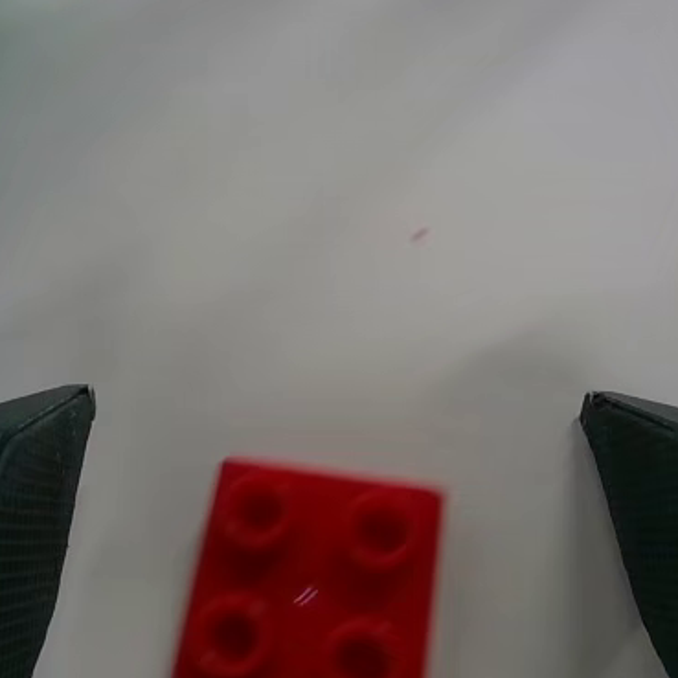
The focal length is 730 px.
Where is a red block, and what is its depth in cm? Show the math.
Pixel: (307, 625)
Edges: (196, 572), (431, 619)
Size in the image = √((431 − 196)² + (619 − 572)²) = 240 px
Real size ≈ 3.0 cm
Depth = focal length × real size ÷ size in the image = 730 × 3.0 ÷ 240 = 9.1 cm
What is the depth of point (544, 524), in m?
0.10
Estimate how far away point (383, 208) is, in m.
0.13
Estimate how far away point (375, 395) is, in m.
0.11
